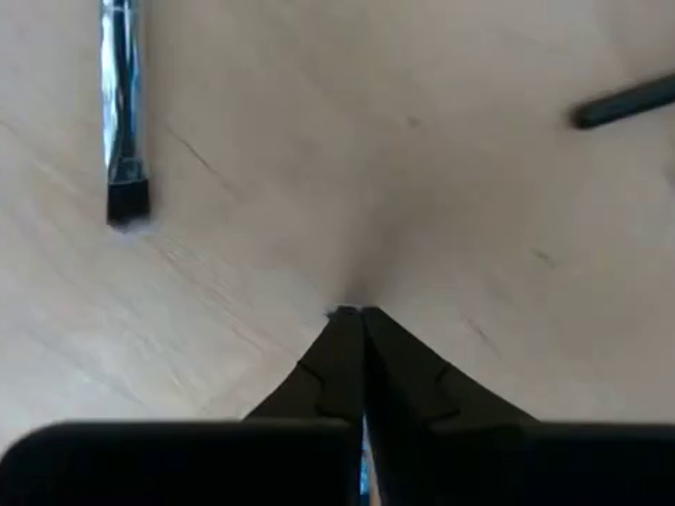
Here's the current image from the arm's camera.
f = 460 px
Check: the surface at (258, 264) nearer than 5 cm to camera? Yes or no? No
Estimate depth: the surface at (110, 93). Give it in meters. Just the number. 0.083
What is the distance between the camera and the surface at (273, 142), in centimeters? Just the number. 9.4
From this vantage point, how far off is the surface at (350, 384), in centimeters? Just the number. 6.8
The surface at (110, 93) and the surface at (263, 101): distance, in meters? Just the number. 0.029
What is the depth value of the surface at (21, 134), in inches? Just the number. 3.5
